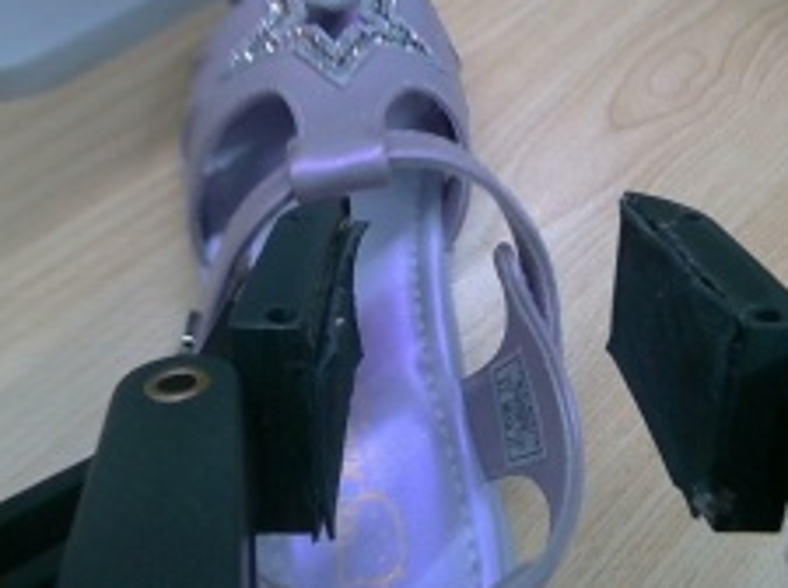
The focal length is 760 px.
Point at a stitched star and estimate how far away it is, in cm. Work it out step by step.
Pixel: (330, 15)
Edge pixels: (249, 35), (410, 29)
Size in the image = sqrt((410 - 249)^2 + (35 - 29)^2) = 161 px
True size: about 3.6 cm
Distance = focal length * true size / size in the image = 760 * 3.6 / 161 = 17.0 cm
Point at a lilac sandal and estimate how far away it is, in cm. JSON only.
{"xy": [327, 103], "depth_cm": 14.9}
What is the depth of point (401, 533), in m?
0.15
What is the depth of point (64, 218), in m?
0.19
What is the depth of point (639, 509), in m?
0.17
